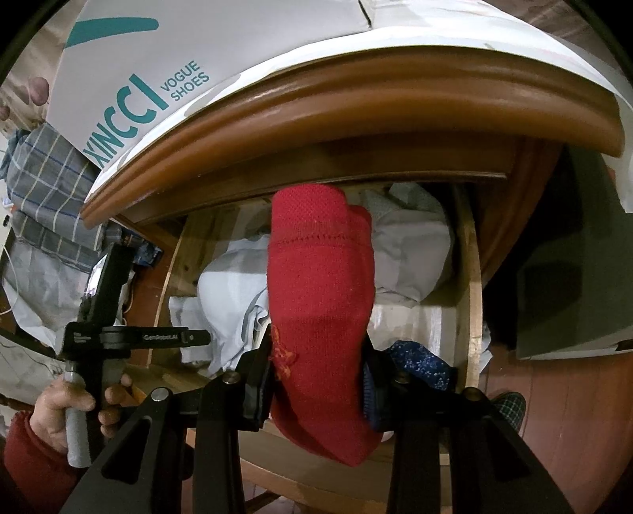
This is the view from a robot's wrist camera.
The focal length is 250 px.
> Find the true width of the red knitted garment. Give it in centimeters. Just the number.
3.9
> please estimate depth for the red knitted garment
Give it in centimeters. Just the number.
9.1
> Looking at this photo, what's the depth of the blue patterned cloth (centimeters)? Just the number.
18.4
